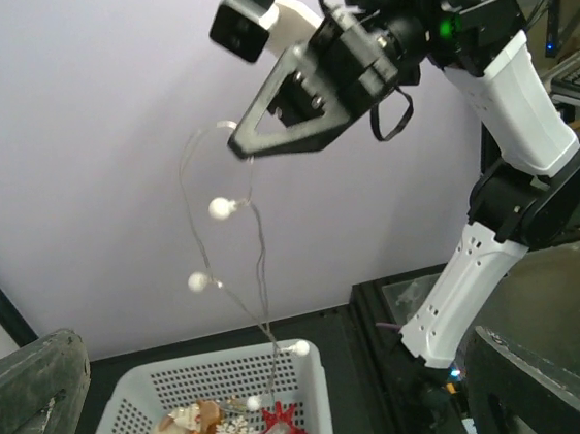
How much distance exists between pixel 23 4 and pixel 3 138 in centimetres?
22.2

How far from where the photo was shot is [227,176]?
0.745m

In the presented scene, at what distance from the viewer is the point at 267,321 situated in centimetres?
92.5

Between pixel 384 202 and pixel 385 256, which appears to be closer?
pixel 384 202

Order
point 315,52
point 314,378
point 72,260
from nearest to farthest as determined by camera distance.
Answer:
point 315,52
point 314,378
point 72,260

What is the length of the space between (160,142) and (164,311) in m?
0.396

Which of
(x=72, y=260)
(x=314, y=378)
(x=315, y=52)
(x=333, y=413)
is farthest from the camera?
(x=72, y=260)

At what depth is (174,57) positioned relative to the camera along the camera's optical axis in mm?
630

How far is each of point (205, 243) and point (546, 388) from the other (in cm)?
77.6

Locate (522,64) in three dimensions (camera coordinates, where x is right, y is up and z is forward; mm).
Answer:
(212, 139, 371)

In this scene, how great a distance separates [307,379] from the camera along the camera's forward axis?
0.661m

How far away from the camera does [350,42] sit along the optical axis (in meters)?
0.259

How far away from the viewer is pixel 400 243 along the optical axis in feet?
2.845

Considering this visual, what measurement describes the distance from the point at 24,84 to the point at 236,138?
561 mm

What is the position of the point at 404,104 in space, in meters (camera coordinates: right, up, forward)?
(0.198, 0.196, 0.710)

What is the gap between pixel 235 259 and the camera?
0.841 meters

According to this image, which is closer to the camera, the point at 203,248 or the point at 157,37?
the point at 157,37

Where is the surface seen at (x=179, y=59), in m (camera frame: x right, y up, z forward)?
(-0.176, 0.250, 0.632)

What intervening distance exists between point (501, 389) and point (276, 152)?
210mm

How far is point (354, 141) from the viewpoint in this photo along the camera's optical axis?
0.738 metres

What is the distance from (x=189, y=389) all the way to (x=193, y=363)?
5.4 cm

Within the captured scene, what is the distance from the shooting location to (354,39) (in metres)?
0.259

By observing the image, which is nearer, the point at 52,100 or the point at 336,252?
the point at 52,100
